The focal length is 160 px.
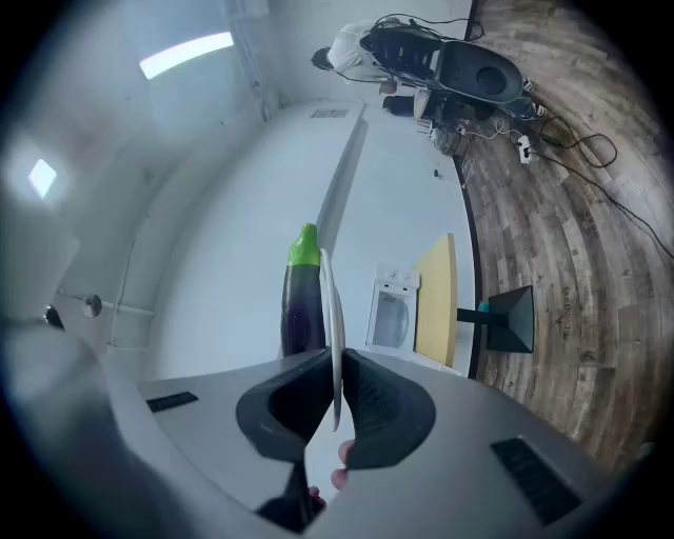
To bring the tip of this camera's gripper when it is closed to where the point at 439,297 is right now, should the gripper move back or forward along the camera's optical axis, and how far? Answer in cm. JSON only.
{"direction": "forward", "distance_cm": 48.2}

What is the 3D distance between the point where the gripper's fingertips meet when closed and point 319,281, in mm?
49

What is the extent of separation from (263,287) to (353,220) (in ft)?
3.018

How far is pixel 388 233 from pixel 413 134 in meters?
1.895

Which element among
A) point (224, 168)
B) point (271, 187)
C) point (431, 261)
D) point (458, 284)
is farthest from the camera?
point (224, 168)

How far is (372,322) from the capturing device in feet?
2.503

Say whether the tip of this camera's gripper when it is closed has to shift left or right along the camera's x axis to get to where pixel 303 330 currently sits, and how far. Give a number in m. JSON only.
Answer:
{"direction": "left", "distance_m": 0.023}

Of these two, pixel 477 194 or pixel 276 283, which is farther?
pixel 477 194

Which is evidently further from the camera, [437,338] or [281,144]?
[281,144]

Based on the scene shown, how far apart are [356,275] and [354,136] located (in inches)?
74.22

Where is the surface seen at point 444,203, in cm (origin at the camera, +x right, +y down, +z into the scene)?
(108.3, -66.0, 139.3)

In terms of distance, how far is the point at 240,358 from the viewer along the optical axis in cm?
91.5

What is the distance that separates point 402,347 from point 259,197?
1.659 metres

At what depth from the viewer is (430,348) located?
0.561m

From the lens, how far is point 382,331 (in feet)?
2.993

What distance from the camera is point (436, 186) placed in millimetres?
1466

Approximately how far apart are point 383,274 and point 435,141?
7.285ft

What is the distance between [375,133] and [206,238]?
249.5 cm

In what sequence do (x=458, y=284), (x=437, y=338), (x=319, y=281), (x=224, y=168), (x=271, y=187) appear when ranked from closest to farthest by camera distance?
1. (x=319, y=281)
2. (x=437, y=338)
3. (x=458, y=284)
4. (x=271, y=187)
5. (x=224, y=168)

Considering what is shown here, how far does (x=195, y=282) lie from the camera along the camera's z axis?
1.124 meters

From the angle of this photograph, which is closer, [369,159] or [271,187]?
[271,187]

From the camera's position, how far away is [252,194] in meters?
1.388

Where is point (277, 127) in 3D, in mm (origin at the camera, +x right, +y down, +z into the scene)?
(-925, -2113, 1853)

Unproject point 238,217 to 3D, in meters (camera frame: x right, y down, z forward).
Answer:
(-0.933, -0.472, 1.305)

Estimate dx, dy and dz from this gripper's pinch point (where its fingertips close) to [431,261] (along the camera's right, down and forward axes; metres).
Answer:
(0.467, -0.086, 0.625)

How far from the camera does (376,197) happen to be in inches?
56.97

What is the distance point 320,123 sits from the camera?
5.856ft
